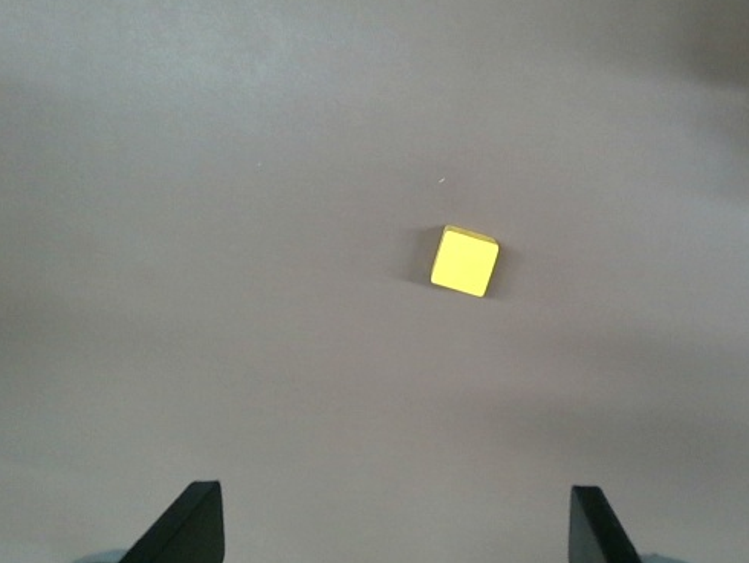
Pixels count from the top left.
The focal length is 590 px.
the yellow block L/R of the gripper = Right.
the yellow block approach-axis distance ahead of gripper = 37 centimeters.
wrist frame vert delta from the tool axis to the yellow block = 5 centimeters up.
